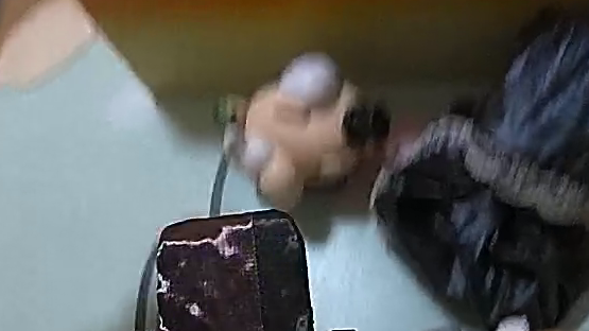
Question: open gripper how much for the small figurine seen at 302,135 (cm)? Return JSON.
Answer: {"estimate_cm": 3.7}

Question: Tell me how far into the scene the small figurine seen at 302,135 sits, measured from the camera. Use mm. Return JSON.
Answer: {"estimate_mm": 170}

